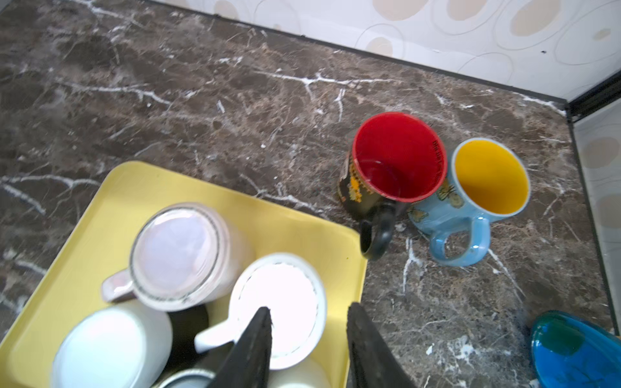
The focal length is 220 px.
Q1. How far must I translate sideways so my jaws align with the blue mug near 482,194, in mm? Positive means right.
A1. 223

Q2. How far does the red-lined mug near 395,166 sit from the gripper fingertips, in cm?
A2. 27.9

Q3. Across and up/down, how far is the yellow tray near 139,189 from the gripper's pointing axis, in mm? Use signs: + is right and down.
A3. -244, 50

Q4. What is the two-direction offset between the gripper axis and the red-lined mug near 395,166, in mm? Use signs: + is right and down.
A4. 132, 27

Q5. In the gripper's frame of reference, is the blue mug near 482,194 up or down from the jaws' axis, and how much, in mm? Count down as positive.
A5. 40

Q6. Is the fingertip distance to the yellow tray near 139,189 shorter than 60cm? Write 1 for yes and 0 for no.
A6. 1

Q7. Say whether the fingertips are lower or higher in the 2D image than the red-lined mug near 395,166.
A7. lower

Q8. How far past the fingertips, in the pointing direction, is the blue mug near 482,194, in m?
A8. 0.182

